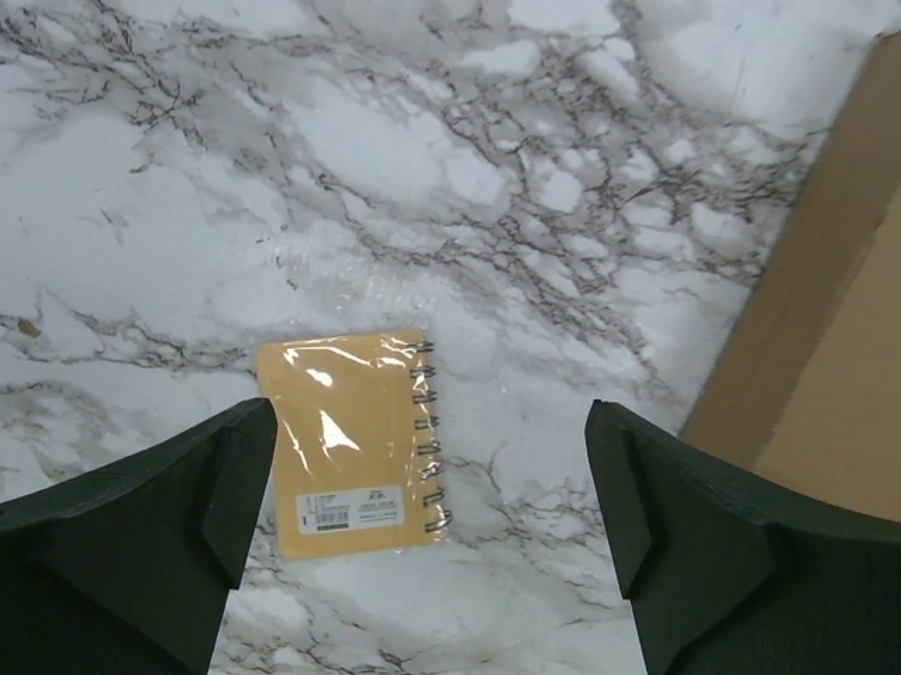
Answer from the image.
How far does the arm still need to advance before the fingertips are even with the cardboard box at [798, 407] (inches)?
1.9 inches
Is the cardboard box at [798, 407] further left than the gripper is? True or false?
false
